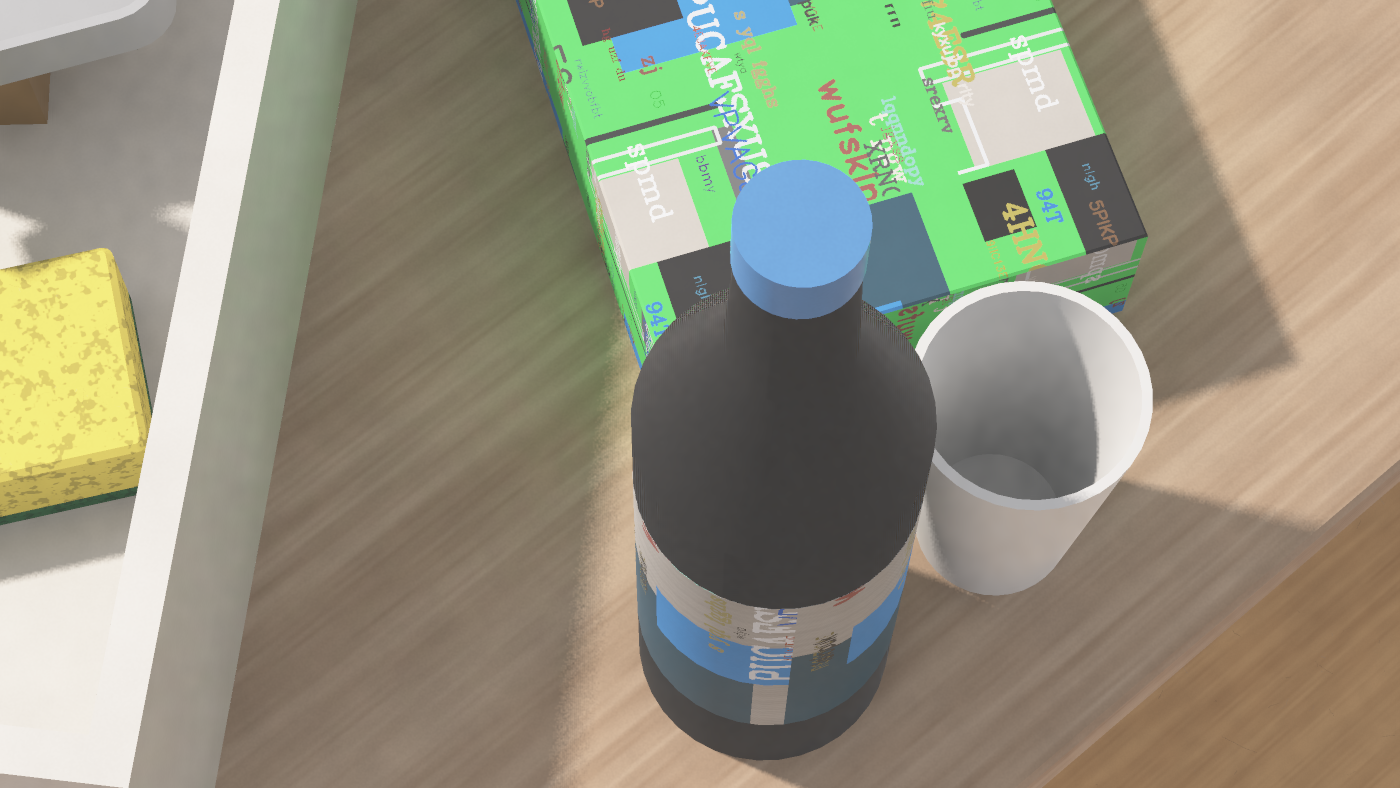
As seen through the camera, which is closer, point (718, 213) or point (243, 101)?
point (243, 101)

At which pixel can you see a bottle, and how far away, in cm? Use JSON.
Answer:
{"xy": [778, 479], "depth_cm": 71.5}

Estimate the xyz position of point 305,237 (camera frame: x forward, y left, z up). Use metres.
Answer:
(0.955, 0.124, 0.049)

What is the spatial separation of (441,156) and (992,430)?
0.202 metres

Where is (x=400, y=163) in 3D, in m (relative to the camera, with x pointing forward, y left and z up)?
(0.982, 0.097, 0.075)

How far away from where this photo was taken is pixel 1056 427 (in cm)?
91.1

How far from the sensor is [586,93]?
0.926 metres

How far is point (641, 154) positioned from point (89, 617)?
0.719ft

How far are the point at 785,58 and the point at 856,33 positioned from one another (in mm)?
24

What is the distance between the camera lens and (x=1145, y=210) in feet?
3.207

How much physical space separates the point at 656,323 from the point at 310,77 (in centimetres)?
13.6

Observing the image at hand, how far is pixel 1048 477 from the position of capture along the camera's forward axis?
36.85 inches

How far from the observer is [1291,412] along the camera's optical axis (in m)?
0.952

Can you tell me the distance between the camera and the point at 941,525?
879 mm

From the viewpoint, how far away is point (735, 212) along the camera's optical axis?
2.113 feet

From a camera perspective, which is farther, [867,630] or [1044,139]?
[1044,139]

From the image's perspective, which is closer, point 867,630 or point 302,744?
point 867,630

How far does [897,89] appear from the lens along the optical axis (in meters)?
0.928
